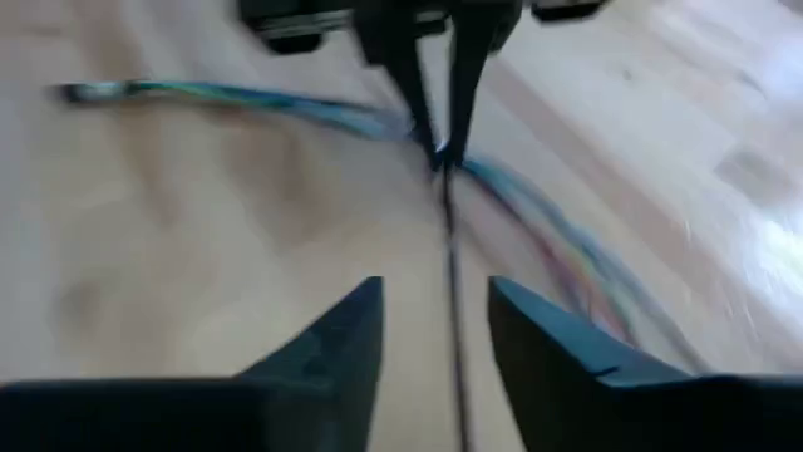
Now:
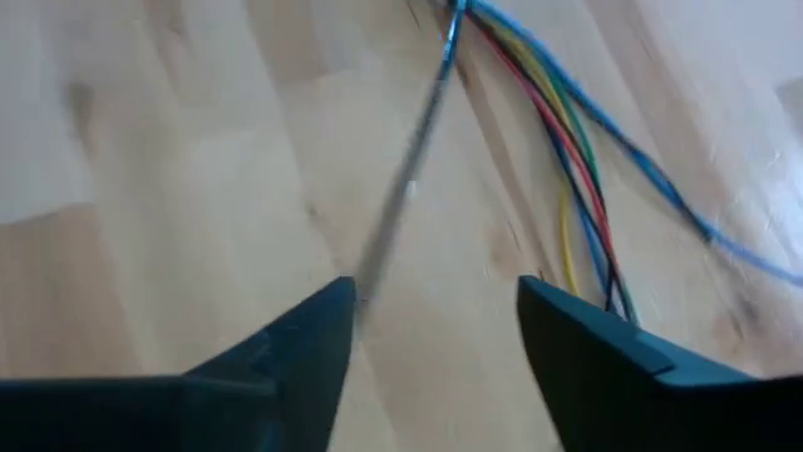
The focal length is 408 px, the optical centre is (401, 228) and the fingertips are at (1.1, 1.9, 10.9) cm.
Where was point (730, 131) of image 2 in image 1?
[694, 209]
